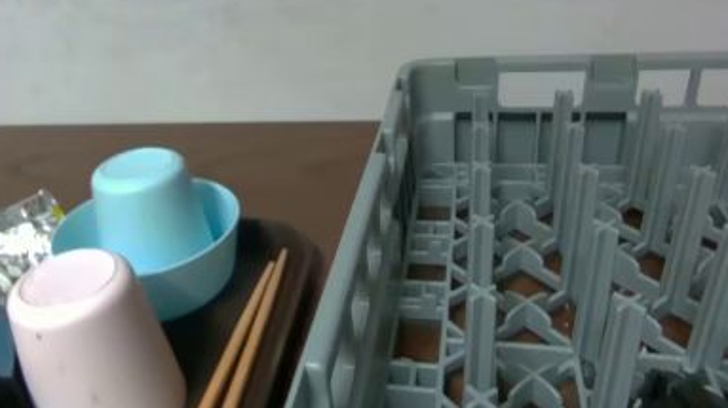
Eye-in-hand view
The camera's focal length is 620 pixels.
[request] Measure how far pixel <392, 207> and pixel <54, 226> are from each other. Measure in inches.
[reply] Pixel <392, 207> and pixel <54, 226> are 9.3 inches apart.
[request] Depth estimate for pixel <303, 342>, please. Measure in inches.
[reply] From where the picture was taken, pixel <303, 342> is about 13.7 inches away.
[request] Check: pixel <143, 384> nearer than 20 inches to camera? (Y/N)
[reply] Y
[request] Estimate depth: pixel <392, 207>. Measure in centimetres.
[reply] The distance from the camera to pixel <392, 207> is 34.9 centimetres.
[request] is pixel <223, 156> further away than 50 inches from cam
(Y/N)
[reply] N
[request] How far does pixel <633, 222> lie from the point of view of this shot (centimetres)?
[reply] Looking through the camera, pixel <633, 222> is about 43.4 centimetres away.
